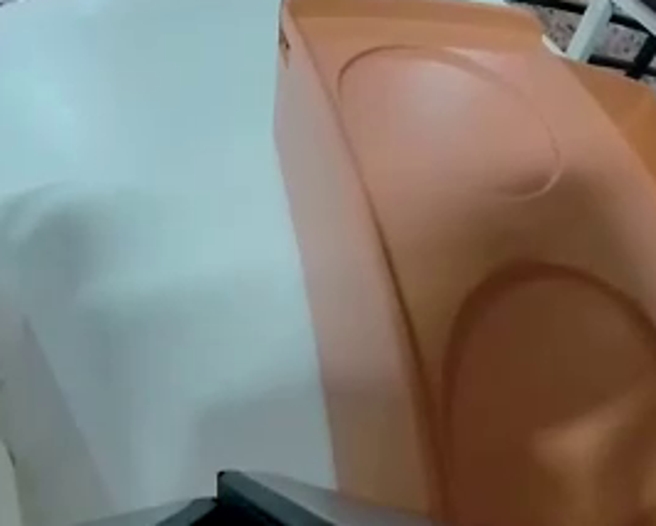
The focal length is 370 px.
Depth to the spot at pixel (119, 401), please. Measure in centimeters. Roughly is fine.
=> 14 cm
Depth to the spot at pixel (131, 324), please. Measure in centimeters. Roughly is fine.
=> 15 cm
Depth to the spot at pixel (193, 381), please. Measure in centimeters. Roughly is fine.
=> 15 cm
